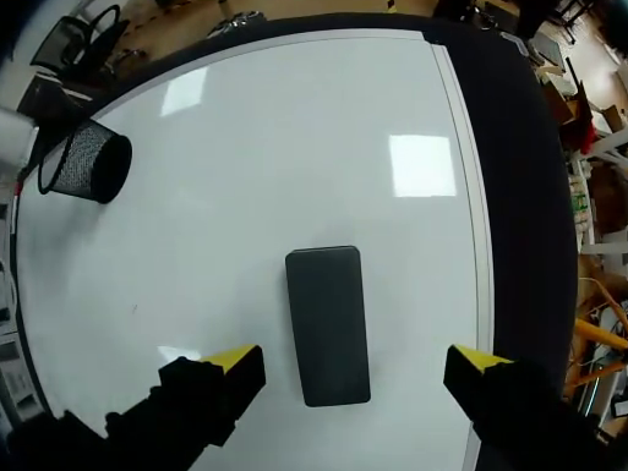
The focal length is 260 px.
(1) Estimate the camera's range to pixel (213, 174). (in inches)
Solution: 8.4 inches.
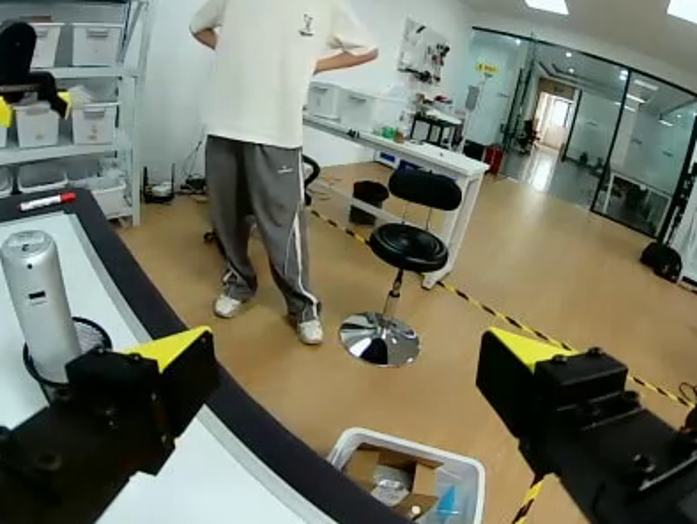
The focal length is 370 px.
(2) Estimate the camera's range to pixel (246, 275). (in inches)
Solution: 63.7 inches.
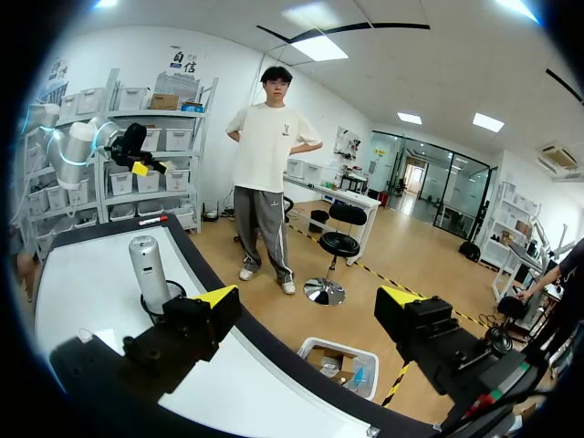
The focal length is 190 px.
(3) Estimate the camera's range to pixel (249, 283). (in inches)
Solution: 61.3 inches.
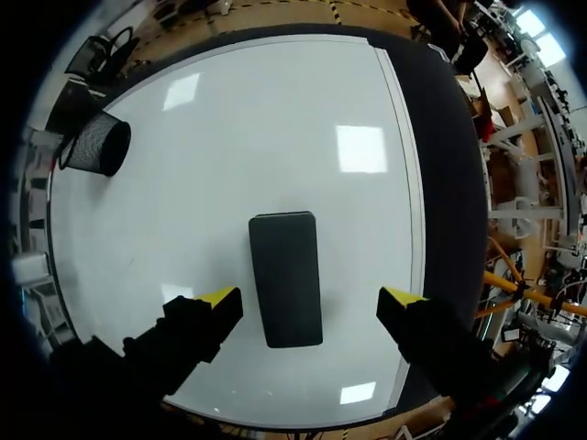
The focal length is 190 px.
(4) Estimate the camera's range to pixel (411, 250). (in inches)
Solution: 6.8 inches.
